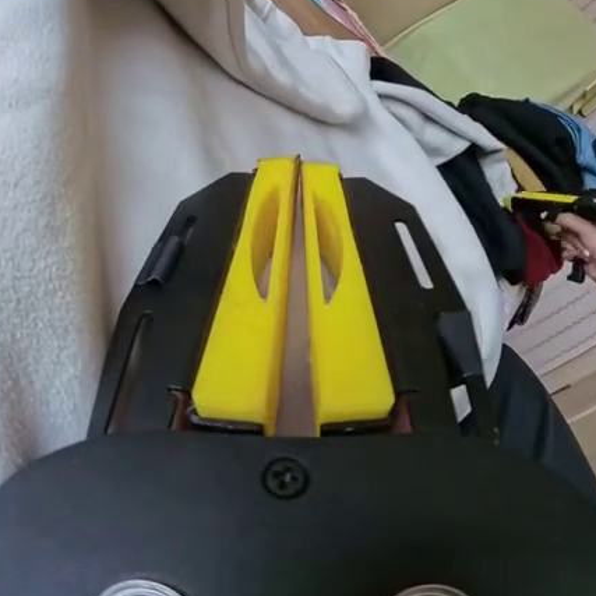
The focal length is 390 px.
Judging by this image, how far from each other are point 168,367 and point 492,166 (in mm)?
602

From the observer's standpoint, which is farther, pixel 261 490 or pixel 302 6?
pixel 302 6

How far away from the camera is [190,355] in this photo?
7.6 centimetres

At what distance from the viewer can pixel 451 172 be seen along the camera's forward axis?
51.5cm

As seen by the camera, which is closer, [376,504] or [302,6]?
[376,504]

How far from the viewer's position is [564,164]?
60.7 centimetres

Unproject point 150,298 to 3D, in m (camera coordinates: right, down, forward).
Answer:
(-0.031, 0.001, 0.082)

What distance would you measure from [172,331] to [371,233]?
2.06 inches

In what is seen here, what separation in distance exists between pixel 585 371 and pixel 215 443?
2750 mm

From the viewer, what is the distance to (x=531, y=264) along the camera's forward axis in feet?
2.247

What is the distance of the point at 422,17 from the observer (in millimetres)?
1840

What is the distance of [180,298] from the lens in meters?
0.083

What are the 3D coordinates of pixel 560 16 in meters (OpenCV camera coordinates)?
(1.546, -1.480, 1.529)

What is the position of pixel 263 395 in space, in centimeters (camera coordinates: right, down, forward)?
(-0.6, 1.8, 7.2)

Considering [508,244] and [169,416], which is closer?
[169,416]

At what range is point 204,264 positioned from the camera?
0.088 m

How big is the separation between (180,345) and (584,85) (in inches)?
95.06

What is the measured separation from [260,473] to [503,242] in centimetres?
55.4

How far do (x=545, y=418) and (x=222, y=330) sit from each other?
485 millimetres

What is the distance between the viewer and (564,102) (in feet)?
5.387

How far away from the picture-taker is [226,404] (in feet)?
0.232
